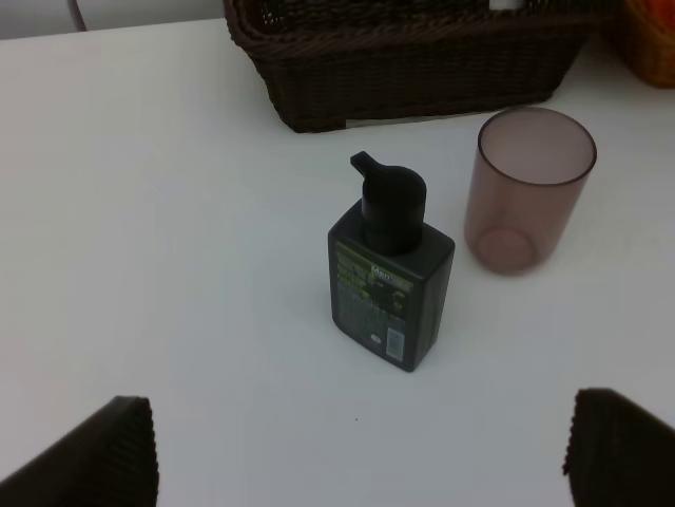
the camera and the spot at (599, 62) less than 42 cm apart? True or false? false
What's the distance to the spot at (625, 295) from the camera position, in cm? 43 cm
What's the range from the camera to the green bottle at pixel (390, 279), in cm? 33 cm
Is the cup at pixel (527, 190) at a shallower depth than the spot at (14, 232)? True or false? true
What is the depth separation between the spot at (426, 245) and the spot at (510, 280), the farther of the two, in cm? 11 cm
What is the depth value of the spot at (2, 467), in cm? 37 cm
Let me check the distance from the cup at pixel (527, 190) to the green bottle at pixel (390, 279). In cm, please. 10 cm
